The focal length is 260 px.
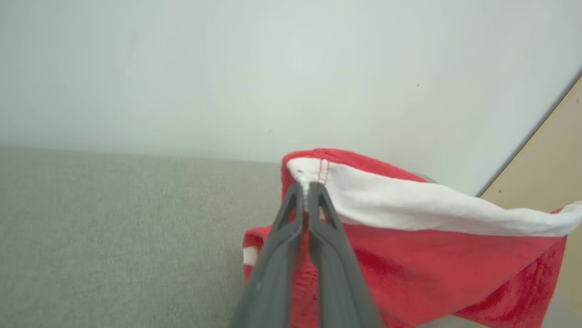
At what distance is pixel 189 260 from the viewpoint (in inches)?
9.51

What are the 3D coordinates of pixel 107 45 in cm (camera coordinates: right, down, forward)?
(-27.1, -17.5, 39.1)

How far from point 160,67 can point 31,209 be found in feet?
0.923

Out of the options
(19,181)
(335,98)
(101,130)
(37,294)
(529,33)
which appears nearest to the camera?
(37,294)

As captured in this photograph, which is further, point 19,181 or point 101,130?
point 101,130

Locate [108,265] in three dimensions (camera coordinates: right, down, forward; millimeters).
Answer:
(-157, 87, 214)

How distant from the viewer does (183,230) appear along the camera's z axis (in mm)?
271

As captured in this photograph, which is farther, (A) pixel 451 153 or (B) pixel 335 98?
(A) pixel 451 153

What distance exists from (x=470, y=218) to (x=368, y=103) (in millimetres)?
560

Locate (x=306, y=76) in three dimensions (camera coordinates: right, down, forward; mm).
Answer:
(32, -181, 543)

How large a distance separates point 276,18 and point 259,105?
0.159m

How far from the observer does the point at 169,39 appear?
418mm

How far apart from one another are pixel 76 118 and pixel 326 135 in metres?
0.487

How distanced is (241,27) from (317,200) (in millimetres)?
444

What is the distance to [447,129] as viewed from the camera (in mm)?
826

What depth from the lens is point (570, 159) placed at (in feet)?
2.821

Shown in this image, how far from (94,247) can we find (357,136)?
0.601m

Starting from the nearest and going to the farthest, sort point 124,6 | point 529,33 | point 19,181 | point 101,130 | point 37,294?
point 37,294
point 19,181
point 124,6
point 101,130
point 529,33

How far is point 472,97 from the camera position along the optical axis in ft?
2.588

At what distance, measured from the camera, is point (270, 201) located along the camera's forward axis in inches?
14.15

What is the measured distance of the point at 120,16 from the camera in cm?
38.0

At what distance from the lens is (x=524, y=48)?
0.765 m

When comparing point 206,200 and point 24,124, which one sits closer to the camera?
point 206,200
